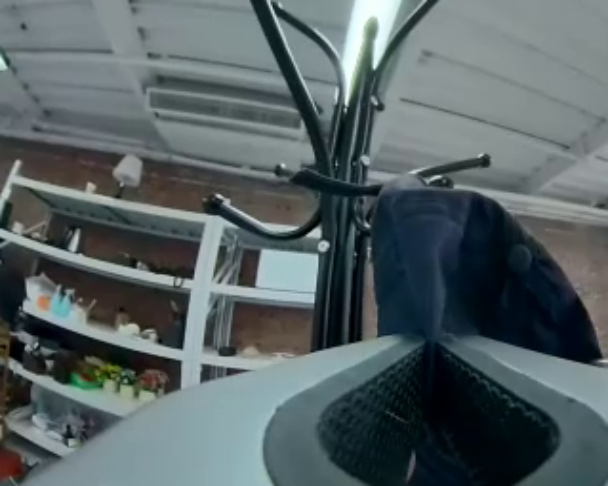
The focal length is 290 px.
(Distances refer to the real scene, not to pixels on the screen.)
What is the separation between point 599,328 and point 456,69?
346.0 cm

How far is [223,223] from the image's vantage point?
6.497 feet

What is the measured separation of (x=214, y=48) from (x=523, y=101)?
230.5 centimetres

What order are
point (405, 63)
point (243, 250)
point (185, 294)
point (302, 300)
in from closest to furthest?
point (405, 63)
point (302, 300)
point (185, 294)
point (243, 250)

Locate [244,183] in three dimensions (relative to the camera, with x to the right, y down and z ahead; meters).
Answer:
(-0.550, -0.522, 2.756)

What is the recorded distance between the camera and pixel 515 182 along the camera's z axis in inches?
104.31

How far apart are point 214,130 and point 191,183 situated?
66.6 cm

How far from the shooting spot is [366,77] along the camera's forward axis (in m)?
0.336

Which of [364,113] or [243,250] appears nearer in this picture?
[364,113]

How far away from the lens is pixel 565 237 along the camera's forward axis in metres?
2.569

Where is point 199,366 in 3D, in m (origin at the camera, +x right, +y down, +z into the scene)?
(-0.633, 0.709, 1.759)

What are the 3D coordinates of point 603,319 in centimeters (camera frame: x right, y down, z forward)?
(343.5, 115.6, 225.9)

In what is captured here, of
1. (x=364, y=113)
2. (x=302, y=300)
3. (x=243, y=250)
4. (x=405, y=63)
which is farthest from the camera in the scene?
(x=243, y=250)

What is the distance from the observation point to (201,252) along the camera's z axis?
1.914 metres

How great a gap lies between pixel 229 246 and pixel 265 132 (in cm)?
93.4

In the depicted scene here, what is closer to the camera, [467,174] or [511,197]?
[511,197]

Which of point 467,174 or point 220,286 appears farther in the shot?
point 467,174

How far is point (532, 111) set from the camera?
63.17 inches

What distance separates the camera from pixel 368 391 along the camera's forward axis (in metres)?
0.078

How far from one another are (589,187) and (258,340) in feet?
13.352

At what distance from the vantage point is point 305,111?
0.858ft

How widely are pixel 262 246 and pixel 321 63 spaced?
1.424 meters

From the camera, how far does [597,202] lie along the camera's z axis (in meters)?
2.640
